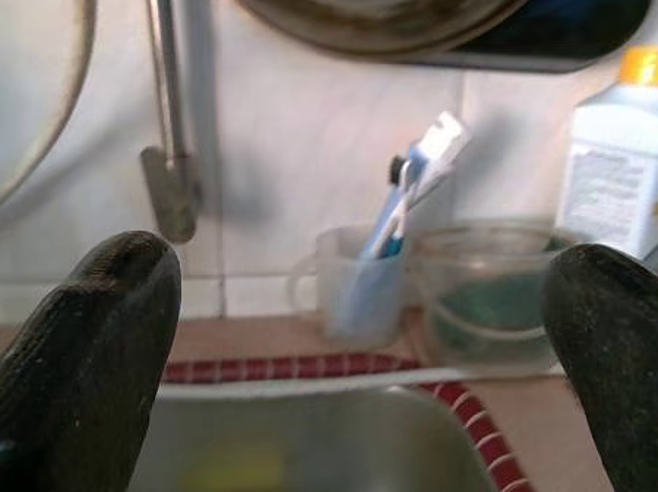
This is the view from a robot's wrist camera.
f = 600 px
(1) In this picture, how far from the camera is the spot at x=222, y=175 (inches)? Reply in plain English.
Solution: The camera sees the spot at x=222, y=175 at a depth of 17.9 in.
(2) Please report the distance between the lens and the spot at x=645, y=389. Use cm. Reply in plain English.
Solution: The range from the camera to the spot at x=645, y=389 is 7.5 cm.
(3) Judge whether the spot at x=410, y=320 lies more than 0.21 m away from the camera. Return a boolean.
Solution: true
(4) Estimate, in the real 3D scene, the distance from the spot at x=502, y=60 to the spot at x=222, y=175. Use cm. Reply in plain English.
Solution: Going straight from the spot at x=502, y=60 to the spot at x=222, y=175 covers 22.8 cm.
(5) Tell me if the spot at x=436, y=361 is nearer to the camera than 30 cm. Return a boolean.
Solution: false
